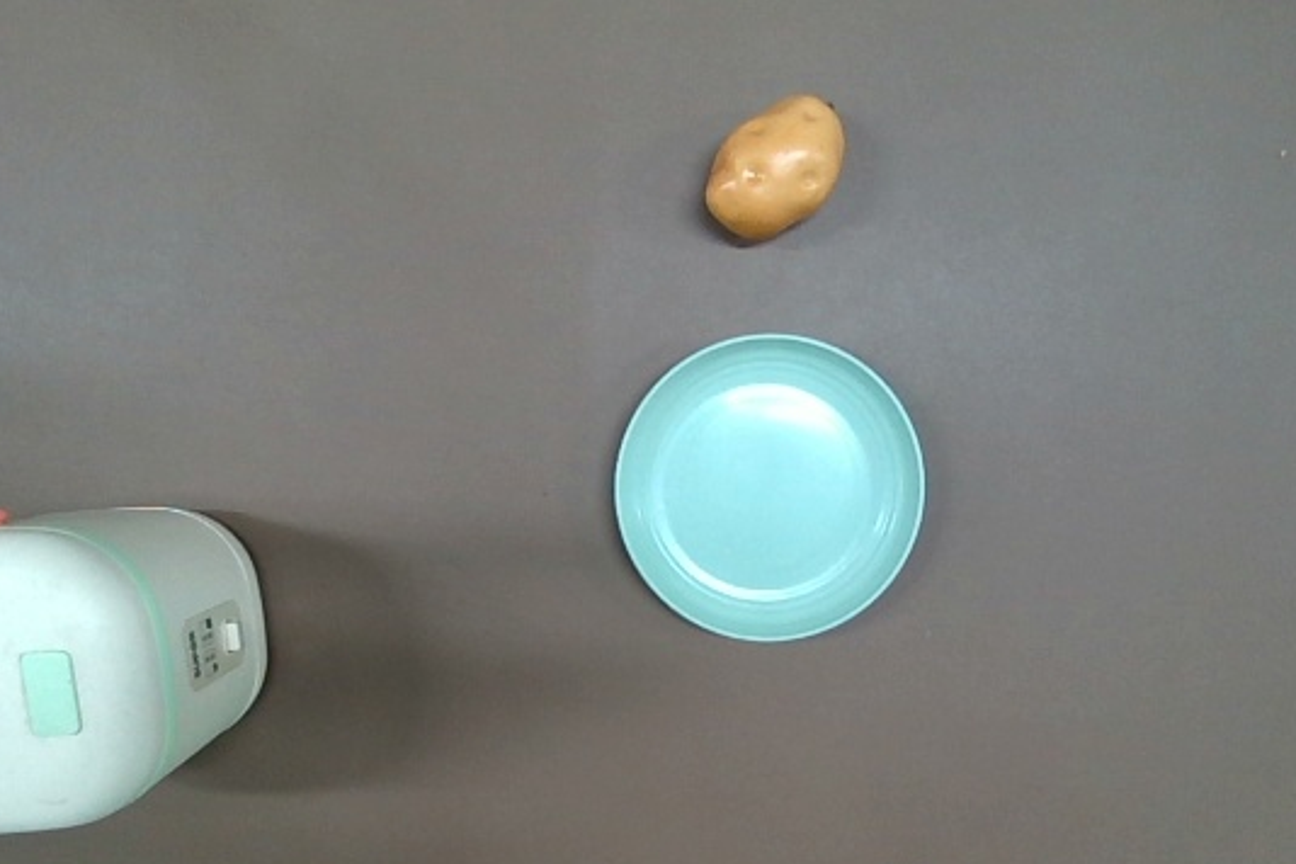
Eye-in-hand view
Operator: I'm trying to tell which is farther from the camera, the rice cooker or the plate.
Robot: The plate
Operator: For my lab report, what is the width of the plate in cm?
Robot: 20.0cm
